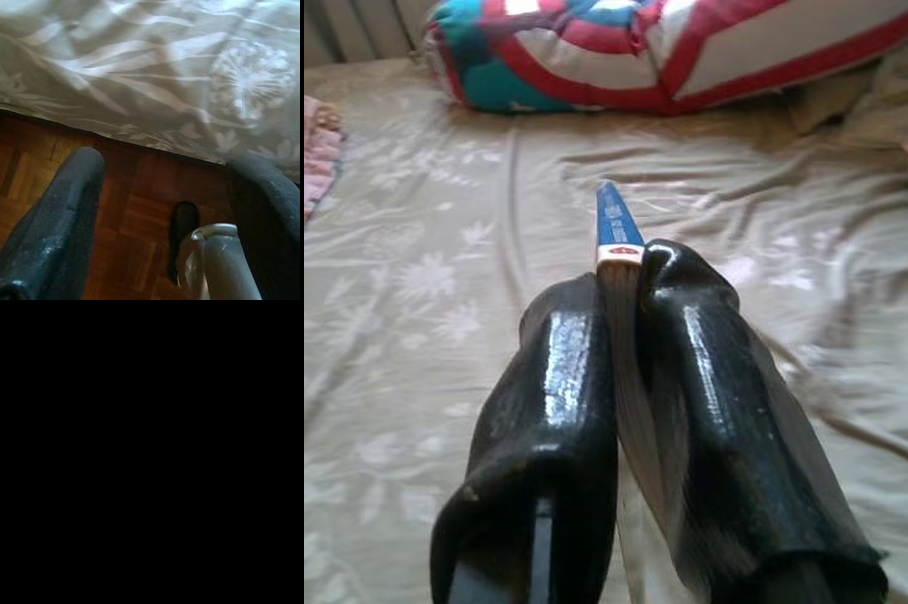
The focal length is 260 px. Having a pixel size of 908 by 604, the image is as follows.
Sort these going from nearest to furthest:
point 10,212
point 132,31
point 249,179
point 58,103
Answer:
point 249,179 → point 132,31 → point 58,103 → point 10,212

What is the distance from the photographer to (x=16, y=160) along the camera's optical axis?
2.272ft

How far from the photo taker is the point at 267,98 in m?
0.264

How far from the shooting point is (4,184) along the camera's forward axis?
27.09 inches

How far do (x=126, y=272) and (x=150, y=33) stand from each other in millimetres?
605

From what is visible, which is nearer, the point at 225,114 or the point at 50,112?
the point at 225,114

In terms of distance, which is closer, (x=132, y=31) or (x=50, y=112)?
(x=132, y=31)

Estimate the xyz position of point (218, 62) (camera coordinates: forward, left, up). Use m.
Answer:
(0.254, -0.067, 0.086)

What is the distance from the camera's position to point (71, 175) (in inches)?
2.99

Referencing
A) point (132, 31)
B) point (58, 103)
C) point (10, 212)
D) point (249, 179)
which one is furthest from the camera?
point (10, 212)

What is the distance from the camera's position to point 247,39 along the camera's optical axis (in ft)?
0.831

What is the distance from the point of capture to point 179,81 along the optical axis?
260mm

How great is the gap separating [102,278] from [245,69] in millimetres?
624

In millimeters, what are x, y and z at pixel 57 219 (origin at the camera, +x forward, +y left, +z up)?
(60, 21, -16)

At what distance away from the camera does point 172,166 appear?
27.16 inches

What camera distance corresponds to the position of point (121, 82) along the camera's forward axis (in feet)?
0.871

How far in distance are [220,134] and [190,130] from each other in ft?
0.111

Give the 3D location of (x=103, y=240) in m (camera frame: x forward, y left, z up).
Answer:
(0.670, 0.120, -0.233)

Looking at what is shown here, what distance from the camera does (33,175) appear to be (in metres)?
0.688

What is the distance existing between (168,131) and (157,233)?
0.437 meters

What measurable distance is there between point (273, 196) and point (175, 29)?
22.2 centimetres

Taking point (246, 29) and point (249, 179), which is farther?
point (246, 29)

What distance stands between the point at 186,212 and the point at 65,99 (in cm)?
46.5
